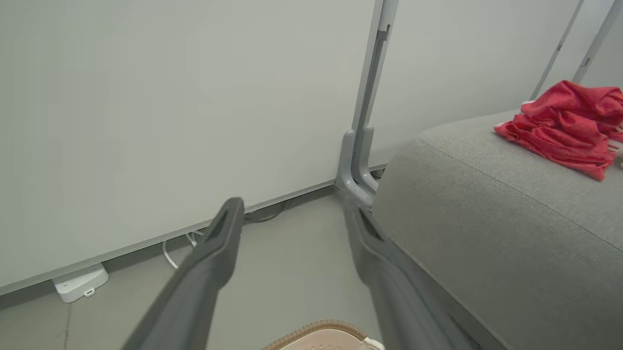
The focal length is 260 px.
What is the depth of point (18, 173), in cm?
40.4
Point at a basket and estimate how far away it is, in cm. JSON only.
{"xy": [329, 344], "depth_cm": 40.4}
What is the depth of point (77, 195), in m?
0.470
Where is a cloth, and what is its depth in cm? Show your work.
Position in the image: (565, 125)
Opposite edges: (551, 160), (586, 87)
Size in the image = sqrt((586 - 551)^2 + (160 - 87)^2) = 81 px
Actual size: about 11.9 cm
Distance from the camera = focal length * actual size / size in the image = 260 * 11.9 / 81 = 38.2 cm
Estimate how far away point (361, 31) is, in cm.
60.5
